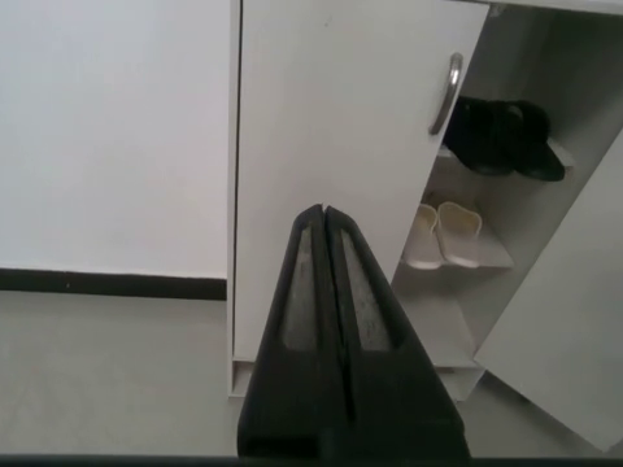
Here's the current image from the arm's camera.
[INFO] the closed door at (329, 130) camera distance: 44.7 cm
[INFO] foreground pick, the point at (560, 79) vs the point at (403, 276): the point at (560, 79)
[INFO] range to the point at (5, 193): 74.5 cm
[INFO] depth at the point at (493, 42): 66.6 cm
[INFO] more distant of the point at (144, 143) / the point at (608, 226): the point at (144, 143)
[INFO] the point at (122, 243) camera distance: 83.1 cm
